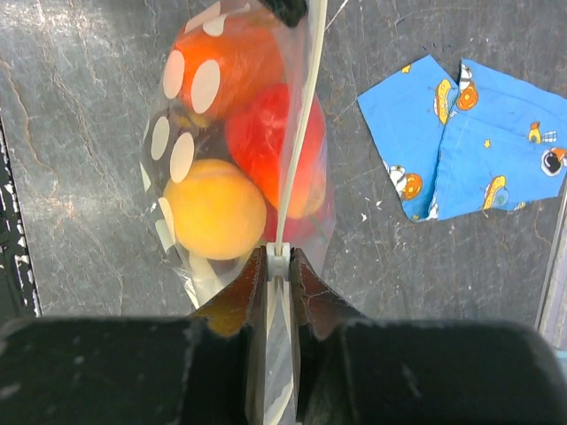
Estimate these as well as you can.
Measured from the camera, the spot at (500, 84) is 0.43 m away.
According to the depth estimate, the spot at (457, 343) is 0.03 m from the camera.
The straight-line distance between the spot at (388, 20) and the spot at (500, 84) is 0.18 m.
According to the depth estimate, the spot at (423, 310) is 0.49 m from the camera.
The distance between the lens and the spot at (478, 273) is 0.51 m.
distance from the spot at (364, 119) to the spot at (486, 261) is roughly 0.30 m
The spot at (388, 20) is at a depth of 0.37 m.
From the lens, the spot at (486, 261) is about 0.51 m away.
